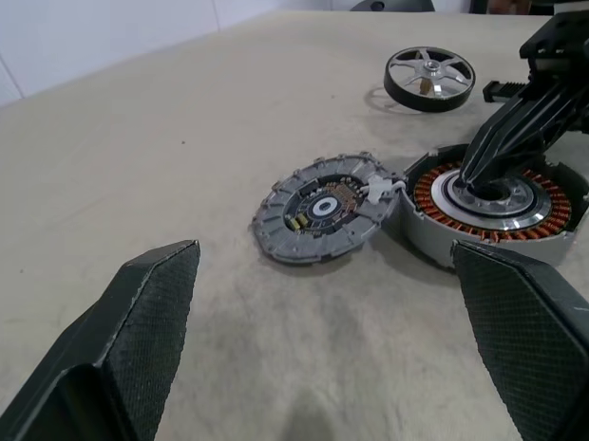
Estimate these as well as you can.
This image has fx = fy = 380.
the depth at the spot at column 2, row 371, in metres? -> 0.188 m
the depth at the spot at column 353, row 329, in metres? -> 0.179 m
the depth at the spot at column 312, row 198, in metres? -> 0.249 m
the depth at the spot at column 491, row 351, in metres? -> 0.085 m
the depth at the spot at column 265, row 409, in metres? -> 0.155 m
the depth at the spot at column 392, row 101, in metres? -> 0.367 m
